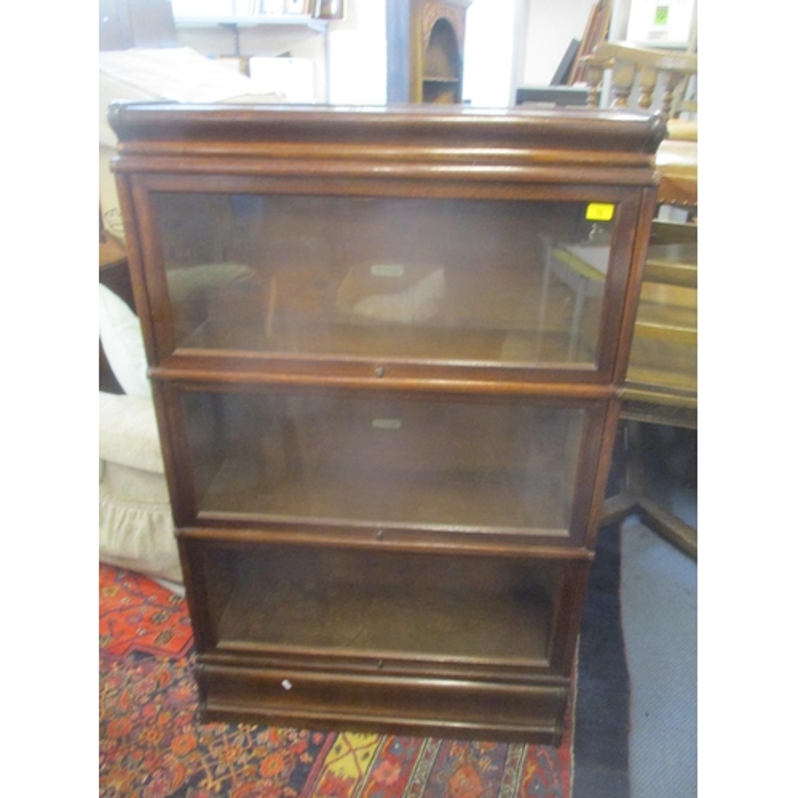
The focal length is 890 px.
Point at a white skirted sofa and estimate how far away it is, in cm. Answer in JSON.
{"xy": [131, 455], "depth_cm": 191.3}
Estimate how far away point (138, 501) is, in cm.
201.6
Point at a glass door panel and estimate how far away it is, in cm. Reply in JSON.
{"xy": [388, 275], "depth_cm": 151.2}
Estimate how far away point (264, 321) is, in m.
1.571
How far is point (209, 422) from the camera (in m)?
1.619
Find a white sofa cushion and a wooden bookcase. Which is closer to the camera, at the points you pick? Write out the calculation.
White sofa cushion: pixel (123, 343), depth ≈ 189.1 cm
Wooden bookcase: pixel (388, 396), depth ≈ 149.3 cm
Compare the depths: 149.3 < 189.1
Answer: wooden bookcase
